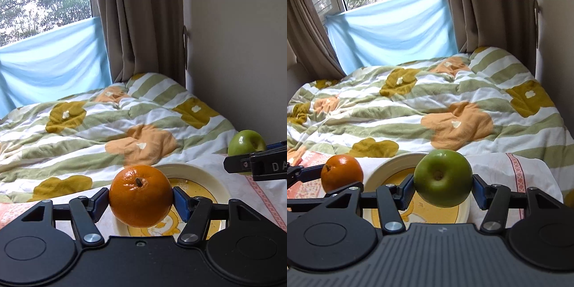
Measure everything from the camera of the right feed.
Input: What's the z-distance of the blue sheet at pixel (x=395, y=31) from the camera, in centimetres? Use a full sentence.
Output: Relative to the camera, the blue sheet at pixel (x=395, y=31) sits at a depth of 116.7 cm.
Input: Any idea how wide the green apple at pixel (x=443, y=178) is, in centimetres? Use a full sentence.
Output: The estimated width of the green apple at pixel (x=443, y=178) is 4.5 cm.
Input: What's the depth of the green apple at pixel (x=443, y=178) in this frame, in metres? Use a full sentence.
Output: From the lens, the green apple at pixel (x=443, y=178) is about 0.118 m away.
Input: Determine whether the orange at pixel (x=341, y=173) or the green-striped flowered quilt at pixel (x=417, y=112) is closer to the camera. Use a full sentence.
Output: Looking at the orange at pixel (x=341, y=173) and the green-striped flowered quilt at pixel (x=417, y=112), the camera sits closer to the orange.
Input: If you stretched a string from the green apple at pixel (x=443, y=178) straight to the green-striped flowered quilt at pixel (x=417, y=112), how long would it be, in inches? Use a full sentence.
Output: In the real scene, the green apple at pixel (x=443, y=178) and the green-striped flowered quilt at pixel (x=417, y=112) are separated by 25.7 in, point to point.
